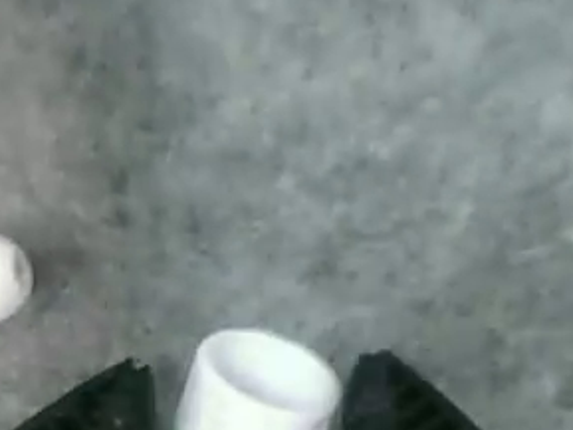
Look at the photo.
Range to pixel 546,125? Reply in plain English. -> Measured from the camera, pixel 546,125 is 0.115 m away.
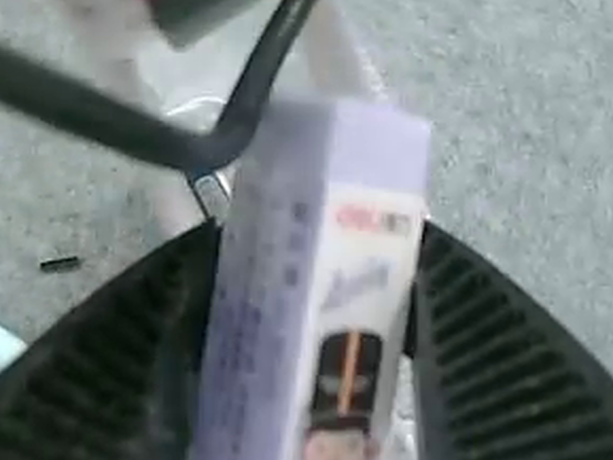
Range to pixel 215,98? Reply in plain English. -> Measured from the camera, pixel 215,98 is 0.345 m away.
